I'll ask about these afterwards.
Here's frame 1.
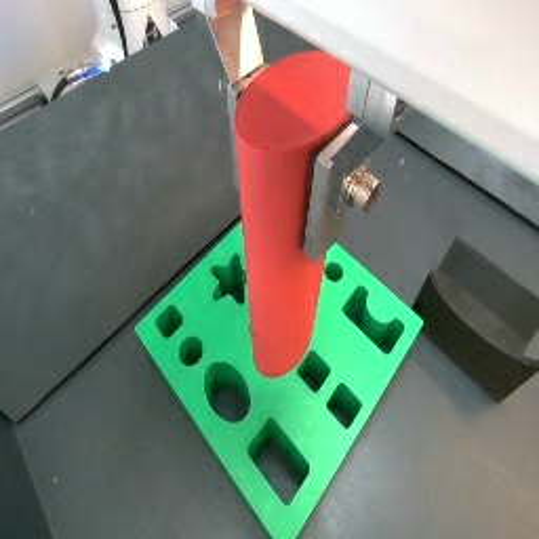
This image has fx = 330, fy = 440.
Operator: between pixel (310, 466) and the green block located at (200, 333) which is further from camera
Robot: the green block located at (200, 333)
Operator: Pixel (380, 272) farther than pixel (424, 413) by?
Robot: about 8.7 centimeters
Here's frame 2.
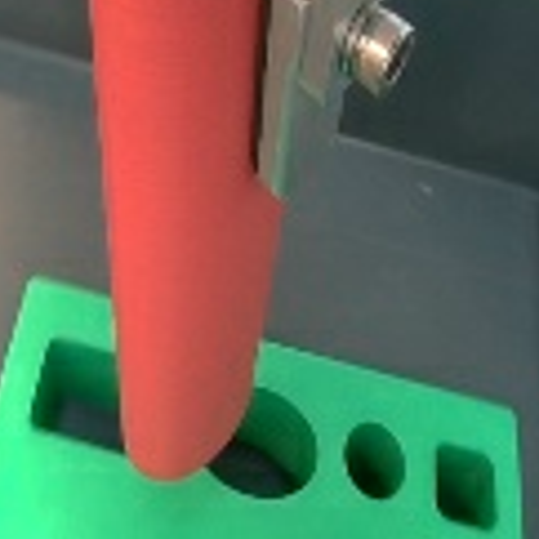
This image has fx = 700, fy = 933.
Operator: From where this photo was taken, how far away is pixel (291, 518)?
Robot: about 29.7 centimeters
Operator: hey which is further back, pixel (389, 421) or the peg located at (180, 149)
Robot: pixel (389, 421)
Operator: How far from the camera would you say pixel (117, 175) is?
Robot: about 13.7 centimeters
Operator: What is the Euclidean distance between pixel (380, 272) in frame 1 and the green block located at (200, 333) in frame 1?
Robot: about 25.2 centimeters
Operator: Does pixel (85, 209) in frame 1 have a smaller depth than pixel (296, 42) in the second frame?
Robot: no
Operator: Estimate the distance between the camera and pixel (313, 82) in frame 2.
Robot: about 11.8 centimeters
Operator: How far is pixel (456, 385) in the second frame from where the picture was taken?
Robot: about 39.5 centimeters
